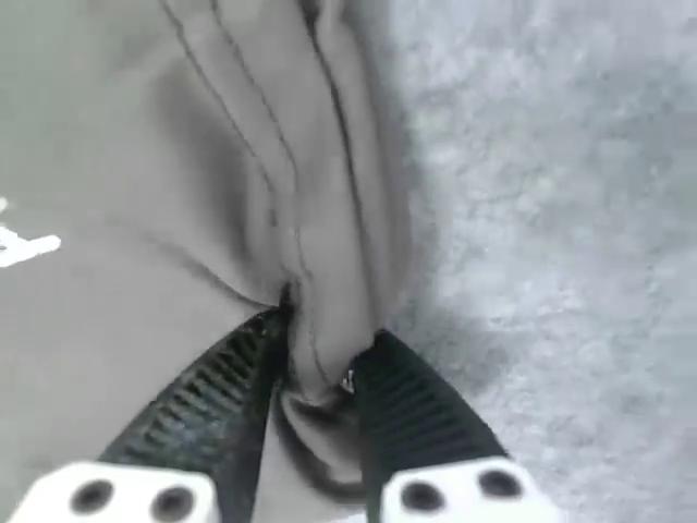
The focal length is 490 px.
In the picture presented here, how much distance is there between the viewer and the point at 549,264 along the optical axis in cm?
12.0

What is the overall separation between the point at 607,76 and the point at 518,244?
3.9cm

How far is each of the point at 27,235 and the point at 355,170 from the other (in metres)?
0.079

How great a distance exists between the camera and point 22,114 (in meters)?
0.101

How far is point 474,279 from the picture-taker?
123 millimetres

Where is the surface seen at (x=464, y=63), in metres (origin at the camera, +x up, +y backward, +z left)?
(0.037, -0.097, -0.024)

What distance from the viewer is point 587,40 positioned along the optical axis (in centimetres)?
9.4

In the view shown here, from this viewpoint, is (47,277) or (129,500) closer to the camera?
(129,500)

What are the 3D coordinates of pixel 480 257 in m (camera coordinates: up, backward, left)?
(-0.001, -0.120, -0.034)

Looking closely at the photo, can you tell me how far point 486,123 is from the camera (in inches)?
4.04

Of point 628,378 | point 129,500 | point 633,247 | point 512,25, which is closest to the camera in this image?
point 129,500

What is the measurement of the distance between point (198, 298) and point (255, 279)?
0.054 ft

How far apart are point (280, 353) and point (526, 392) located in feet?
0.241

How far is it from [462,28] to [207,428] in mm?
87

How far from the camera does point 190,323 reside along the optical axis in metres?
0.131

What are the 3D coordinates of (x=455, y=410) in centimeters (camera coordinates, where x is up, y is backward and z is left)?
(-2.9, -9.4, -2.2)

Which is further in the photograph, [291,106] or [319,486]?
[319,486]

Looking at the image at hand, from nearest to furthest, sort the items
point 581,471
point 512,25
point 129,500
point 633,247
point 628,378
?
1. point 129,500
2. point 512,25
3. point 633,247
4. point 628,378
5. point 581,471

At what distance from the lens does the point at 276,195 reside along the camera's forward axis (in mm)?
111

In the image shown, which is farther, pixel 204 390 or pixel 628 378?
pixel 628 378

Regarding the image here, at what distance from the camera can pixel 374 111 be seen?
0.099 metres

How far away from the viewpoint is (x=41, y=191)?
0.110 metres

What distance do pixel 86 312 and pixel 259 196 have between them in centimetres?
5.8
